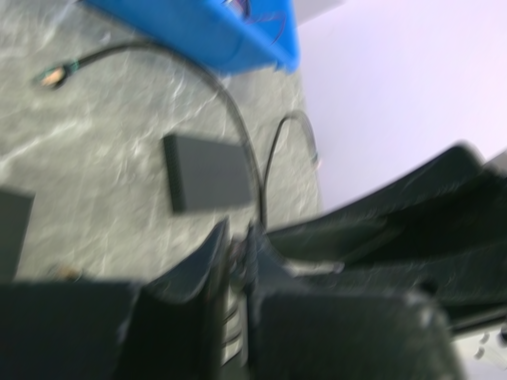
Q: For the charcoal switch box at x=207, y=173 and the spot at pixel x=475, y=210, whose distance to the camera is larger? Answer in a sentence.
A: The charcoal switch box at x=207, y=173, it's more distant.
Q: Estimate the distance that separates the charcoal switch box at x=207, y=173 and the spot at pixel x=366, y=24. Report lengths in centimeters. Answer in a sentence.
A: My estimate is 65.5 cm.
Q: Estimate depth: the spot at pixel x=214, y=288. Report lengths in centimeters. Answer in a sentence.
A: I'd say 7.3 cm.
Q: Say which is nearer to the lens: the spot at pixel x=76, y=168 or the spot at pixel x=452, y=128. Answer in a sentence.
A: The spot at pixel x=76, y=168 sits closer.
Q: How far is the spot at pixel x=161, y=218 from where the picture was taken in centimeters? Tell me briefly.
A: Approximately 37.0 cm.
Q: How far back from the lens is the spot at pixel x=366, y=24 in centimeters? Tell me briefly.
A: 78.8 cm.
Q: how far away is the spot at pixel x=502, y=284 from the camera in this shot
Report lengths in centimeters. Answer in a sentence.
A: The depth is 11.3 cm.
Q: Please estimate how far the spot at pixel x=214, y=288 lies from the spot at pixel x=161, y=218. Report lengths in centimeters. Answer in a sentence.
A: It comes to 31.3 cm.
